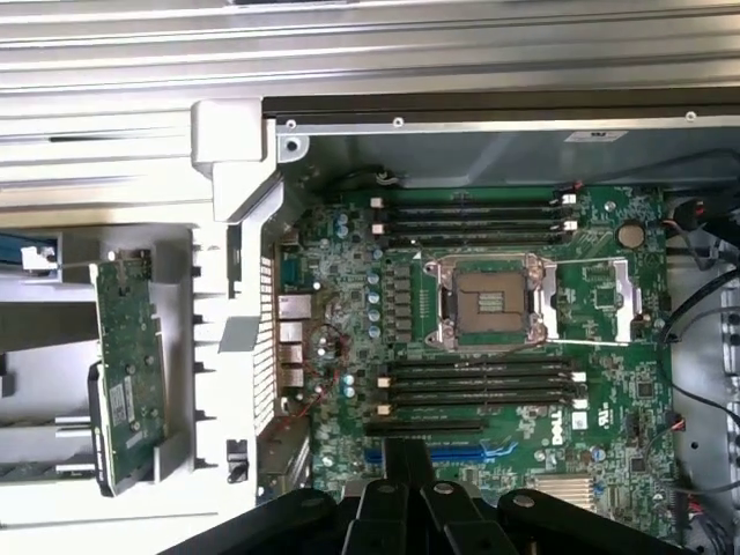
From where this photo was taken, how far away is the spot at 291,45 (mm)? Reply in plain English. It's roughly 384 millimeters from the lens.
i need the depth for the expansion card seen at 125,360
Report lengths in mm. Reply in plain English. It's about 307 millimeters away.
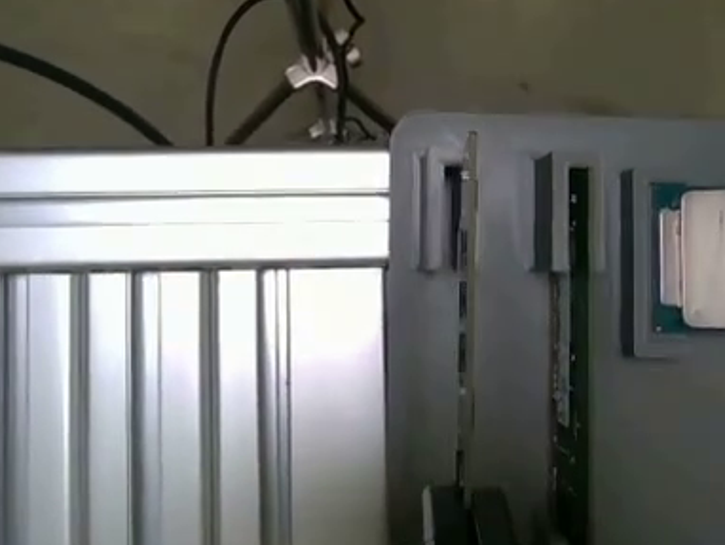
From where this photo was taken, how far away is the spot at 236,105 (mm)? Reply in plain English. It's roughly 1081 millimeters from the lens.
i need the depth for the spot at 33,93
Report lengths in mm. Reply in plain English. It's about 1085 millimeters away.
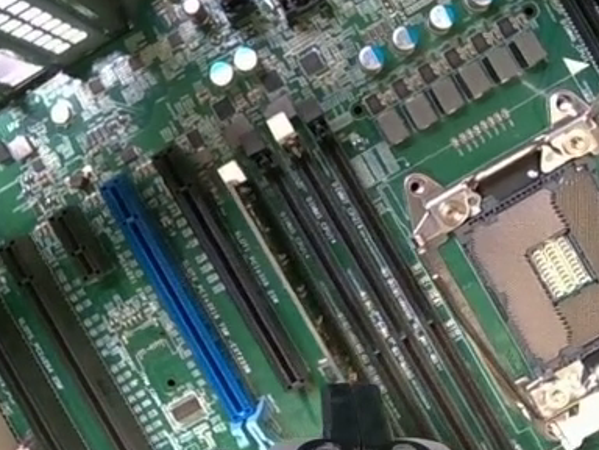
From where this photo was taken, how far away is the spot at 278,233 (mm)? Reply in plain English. It's roughly 211 millimeters from the lens.
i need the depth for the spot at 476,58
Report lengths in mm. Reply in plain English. It's about 203 millimeters away.
